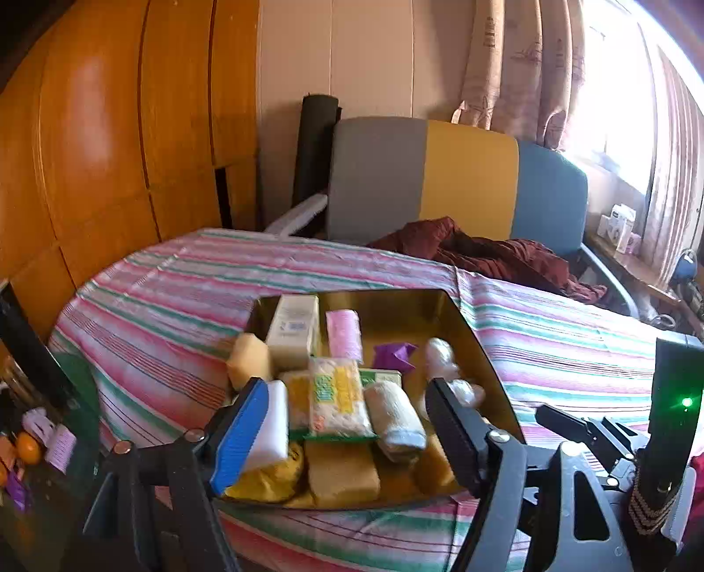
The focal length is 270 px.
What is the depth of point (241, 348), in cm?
26.1
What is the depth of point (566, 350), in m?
0.346
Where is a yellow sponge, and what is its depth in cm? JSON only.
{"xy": [343, 477], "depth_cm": 18.1}
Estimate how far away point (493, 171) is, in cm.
82.4
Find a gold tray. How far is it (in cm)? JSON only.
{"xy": [414, 316], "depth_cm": 39.9}
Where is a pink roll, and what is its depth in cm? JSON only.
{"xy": [343, 322], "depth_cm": 31.1}
